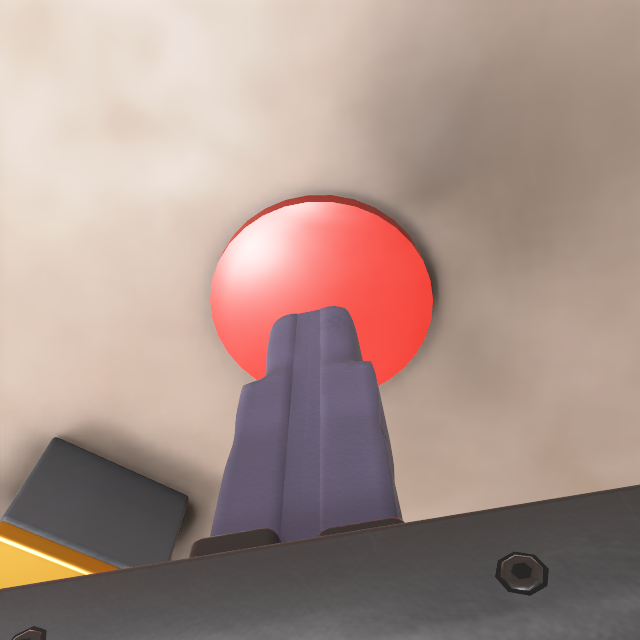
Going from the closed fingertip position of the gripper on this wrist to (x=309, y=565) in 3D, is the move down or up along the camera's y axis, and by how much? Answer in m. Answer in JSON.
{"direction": "down", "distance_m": 0.019}

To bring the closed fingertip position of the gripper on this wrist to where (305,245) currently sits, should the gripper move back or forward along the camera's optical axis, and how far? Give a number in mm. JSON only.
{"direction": "forward", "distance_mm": 62}

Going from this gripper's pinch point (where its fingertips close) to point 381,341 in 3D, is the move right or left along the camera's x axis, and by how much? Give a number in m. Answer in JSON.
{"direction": "right", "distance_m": 0.025}

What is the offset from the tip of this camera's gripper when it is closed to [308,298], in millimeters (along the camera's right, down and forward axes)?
(-4, -14, 73)

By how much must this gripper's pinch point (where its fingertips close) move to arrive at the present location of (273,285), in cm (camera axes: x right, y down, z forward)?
(-1.7, -1.9, 7.1)

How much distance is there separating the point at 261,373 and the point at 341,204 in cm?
7.8

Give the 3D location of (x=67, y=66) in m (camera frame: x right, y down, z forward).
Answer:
(-0.084, -0.084, 0.197)

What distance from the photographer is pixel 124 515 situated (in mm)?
262

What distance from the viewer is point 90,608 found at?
63mm

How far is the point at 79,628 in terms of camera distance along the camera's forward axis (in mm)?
61

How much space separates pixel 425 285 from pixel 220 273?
0.08m

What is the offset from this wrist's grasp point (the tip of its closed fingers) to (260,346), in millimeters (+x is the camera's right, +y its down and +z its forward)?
(-23, 4, 84)

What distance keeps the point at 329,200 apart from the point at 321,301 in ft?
0.13

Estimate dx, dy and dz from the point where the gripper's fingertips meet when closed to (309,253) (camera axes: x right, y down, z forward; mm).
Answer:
(-3, -30, 64)

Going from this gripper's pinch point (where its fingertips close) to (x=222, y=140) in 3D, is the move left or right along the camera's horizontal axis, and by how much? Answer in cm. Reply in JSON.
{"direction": "left", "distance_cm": 3.4}

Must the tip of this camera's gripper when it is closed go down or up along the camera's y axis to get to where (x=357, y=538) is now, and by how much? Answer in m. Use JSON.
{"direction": "down", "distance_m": 0.017}

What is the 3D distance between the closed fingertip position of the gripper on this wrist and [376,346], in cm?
8.6

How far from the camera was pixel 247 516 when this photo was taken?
88mm

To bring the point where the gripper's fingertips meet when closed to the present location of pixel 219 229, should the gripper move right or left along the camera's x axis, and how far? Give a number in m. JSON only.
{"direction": "left", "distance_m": 0.037}

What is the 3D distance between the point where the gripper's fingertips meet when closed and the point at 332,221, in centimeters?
7.1
